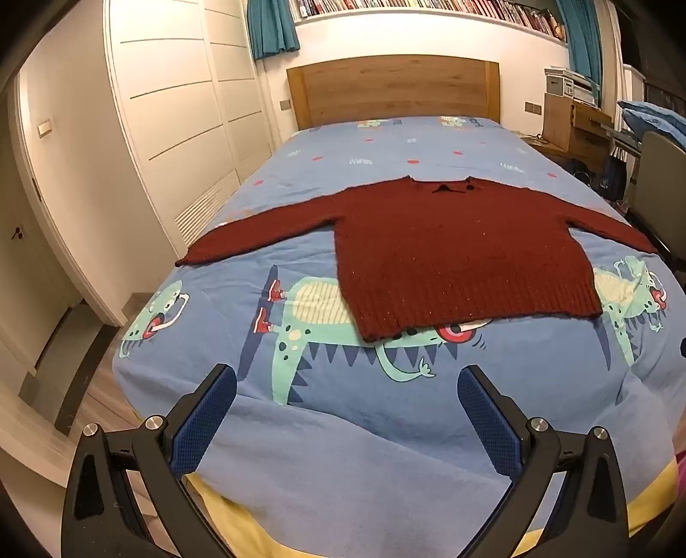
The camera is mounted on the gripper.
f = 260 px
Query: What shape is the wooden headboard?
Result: It is a wide rectangle.
Query: Which one is farther, camera-wise: point (247, 404) or point (494, 231)?
Result: Point (494, 231)
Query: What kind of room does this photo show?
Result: It shows a bedroom.
Query: Find the depth of the wooden headboard at pixel (395, 89). Give it in mm.
Result: Approx. 1409 millimetres
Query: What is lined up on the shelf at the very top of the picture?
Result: A row of books
Query: How far away from the viewer does the blue dinosaur-print bed cover at pixel (343, 450) sit (mm)?
Result: Approx. 228 millimetres
